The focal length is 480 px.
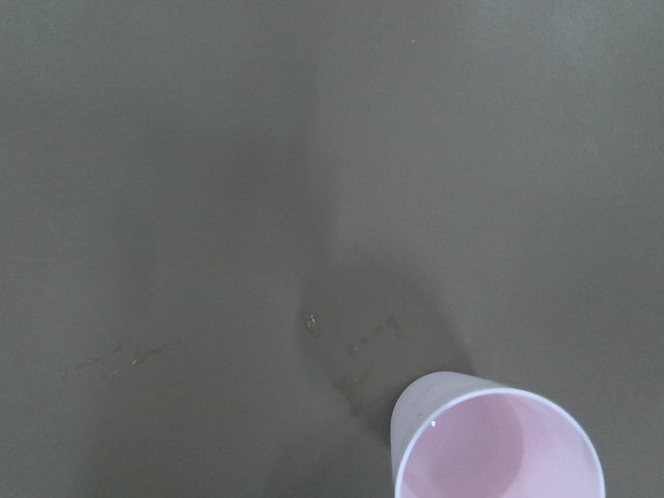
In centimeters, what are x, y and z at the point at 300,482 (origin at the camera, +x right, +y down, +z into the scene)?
(-1.7, 12.1, 25.3)

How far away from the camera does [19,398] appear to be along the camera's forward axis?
9.90 inches

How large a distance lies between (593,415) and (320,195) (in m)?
0.189

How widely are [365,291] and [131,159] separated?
14.5 centimetres

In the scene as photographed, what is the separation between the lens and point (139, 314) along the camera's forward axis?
0.256 meters

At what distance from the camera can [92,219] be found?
0.258 metres

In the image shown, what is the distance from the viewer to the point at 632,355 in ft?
0.858

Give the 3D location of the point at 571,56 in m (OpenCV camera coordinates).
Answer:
(0.133, -0.109, 0.269)

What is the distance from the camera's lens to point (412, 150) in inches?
10.39

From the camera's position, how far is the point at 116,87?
26.2cm

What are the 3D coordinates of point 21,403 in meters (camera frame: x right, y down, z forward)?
(-0.163, 0.079, 0.251)

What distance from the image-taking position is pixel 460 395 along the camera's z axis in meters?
0.186

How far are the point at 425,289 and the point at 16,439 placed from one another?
0.229 meters

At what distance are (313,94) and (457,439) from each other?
200 millimetres

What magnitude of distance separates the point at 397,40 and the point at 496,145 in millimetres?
79

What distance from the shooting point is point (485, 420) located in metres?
0.253

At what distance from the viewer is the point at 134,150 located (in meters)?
0.260

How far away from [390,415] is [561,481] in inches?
3.37
